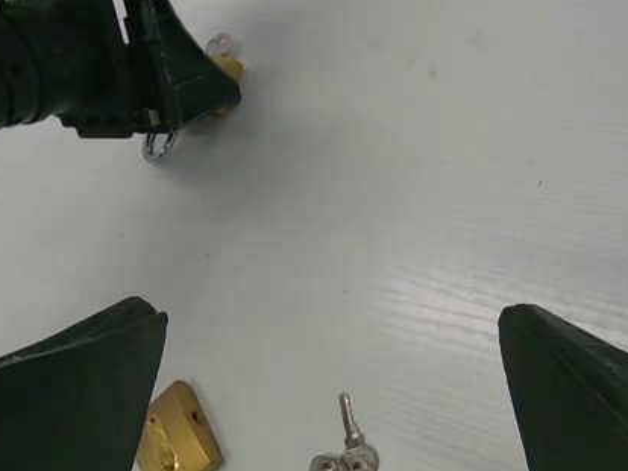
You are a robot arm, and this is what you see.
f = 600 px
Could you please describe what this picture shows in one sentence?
A wrist or gripper camera looks down at a pale surface with a brass-coloured padlock and some small silver keys near the bottom edge, while another dark gripper at the upper left is at a brass-coloured object with a metal loop nearby.
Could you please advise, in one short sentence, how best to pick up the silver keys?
Gently pinch the upright key shaft between the fingertips and lift slowly.
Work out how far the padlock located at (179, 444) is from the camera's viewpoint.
341 millimeters.
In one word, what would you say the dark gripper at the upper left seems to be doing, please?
Grasping
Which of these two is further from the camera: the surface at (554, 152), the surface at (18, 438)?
The surface at (554, 152).
